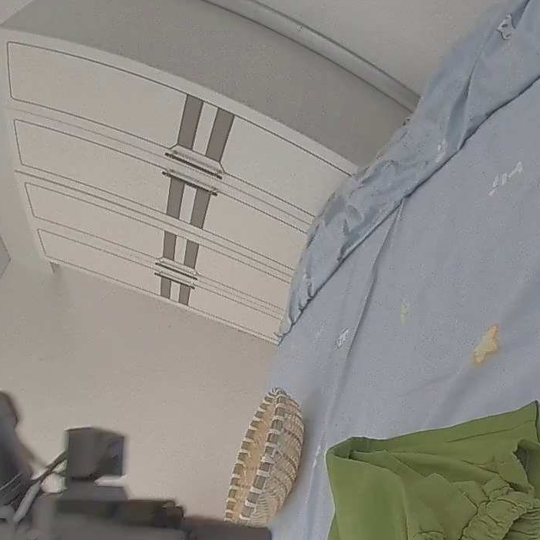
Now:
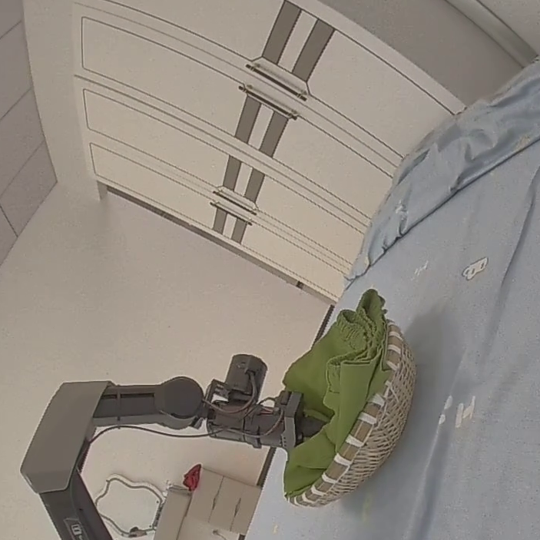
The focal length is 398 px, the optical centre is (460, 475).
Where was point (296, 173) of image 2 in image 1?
[225, 240]
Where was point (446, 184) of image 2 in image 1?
[333, 255]
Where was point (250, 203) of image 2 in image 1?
[189, 269]
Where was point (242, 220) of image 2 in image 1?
[185, 285]
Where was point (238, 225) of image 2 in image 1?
[182, 289]
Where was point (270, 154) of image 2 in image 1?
[199, 226]
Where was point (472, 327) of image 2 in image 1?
[335, 389]
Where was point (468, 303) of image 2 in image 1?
[335, 368]
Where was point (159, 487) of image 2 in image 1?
out of view
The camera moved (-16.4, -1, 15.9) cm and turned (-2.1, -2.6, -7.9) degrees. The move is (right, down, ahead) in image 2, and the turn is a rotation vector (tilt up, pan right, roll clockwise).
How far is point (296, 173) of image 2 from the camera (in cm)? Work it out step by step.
Same point in image 1: (225, 240)
Lens distortion: too large to triangulate
Depth by eye ≈ 133.3 cm
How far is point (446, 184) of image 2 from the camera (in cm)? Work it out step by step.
Same point in image 1: (333, 255)
Lens distortion: too large to triangulate
Depth by eye ≈ 71.0 cm
